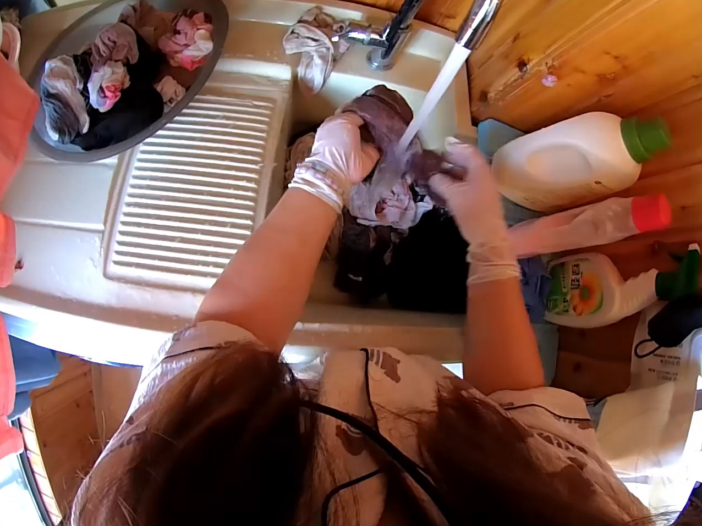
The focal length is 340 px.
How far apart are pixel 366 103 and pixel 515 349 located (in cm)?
33.1

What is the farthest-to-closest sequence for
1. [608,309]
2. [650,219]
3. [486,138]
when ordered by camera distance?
[486,138], [608,309], [650,219]

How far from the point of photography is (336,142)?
0.36 m

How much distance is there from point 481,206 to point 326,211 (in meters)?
0.17

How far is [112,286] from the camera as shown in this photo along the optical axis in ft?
1.29

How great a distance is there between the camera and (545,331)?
1.588ft

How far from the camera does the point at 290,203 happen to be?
13.90 inches

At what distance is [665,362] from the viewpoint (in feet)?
0.87

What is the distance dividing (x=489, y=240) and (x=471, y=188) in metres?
0.07

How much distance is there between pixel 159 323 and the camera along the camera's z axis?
0.41 meters

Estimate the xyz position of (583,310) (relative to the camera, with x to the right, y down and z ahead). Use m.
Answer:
(0.338, 0.073, 0.406)

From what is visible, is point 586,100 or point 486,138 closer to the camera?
point 586,100

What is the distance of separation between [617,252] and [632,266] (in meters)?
0.04

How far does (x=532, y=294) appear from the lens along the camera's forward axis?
0.47 metres

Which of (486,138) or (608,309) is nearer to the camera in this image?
(608,309)

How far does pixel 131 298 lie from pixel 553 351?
26.10 inches

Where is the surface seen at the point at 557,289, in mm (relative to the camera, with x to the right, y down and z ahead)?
(328, 45, 465)

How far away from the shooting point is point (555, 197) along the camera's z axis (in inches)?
16.59

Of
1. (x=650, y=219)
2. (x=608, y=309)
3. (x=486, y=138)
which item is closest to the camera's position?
(x=650, y=219)

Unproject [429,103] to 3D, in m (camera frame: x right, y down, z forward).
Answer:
(0.080, -0.167, 0.318)

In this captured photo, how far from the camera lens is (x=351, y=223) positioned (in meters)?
0.63

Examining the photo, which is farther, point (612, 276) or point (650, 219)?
point (612, 276)

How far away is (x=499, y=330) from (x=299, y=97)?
0.52 metres
